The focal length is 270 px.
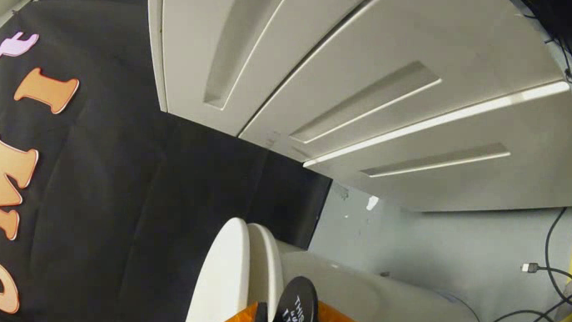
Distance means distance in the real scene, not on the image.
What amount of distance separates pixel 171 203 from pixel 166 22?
876mm

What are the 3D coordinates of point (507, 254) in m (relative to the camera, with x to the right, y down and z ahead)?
(0.384, 0.165, 0.326)

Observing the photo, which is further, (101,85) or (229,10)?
(101,85)

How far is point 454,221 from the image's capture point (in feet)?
1.562

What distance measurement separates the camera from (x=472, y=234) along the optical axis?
418 mm

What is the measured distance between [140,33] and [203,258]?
3.742 ft

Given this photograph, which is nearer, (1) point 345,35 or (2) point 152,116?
(1) point 345,35

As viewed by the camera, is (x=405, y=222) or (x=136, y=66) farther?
(x=136, y=66)

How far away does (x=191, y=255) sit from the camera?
963 millimetres

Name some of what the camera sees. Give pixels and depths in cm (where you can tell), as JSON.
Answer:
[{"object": "black cloth wall", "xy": [116, 219], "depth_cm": 85.2}, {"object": "seat", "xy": [267, 261]}, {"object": "white toilet lid", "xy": [226, 278]}]

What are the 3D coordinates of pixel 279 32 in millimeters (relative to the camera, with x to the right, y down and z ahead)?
(-5, -120, 200)

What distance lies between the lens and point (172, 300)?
2.962 ft

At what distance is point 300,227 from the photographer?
118.6cm

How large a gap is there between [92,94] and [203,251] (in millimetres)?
861

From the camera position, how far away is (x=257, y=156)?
112.7cm

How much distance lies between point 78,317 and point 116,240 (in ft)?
1.536

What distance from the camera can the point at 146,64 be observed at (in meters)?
0.965

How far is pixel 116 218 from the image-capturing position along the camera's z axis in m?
0.854
